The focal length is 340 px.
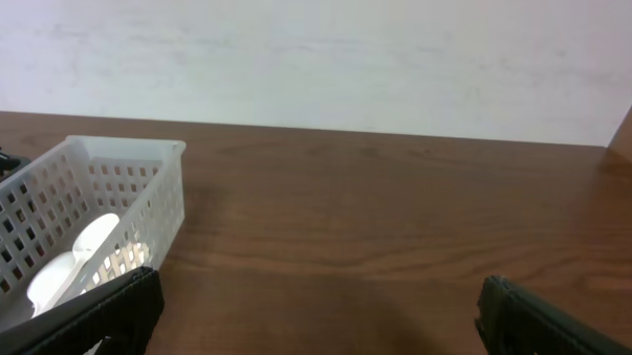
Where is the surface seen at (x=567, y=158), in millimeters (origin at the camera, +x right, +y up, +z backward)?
(438, 33, -585)

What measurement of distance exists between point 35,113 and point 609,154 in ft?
3.44

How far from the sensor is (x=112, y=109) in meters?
0.61

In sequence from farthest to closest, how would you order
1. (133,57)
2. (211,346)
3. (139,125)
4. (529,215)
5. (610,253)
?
(139,125), (133,57), (529,215), (610,253), (211,346)

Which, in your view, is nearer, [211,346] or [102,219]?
[211,346]

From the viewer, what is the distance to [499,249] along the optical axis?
14.66 inches

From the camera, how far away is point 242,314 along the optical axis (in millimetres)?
286

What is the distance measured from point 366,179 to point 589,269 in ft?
0.88

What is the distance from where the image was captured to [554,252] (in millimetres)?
372

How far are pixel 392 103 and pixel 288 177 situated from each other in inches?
9.81

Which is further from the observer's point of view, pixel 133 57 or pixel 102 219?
pixel 133 57

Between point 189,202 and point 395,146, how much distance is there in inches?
13.75

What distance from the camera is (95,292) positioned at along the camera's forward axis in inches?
2.87

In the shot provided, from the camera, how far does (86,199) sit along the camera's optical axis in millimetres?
367

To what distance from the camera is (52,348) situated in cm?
5.9

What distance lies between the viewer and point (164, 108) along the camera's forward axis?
60.6cm

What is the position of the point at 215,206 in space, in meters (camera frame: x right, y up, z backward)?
(-0.121, -0.035, -0.411)
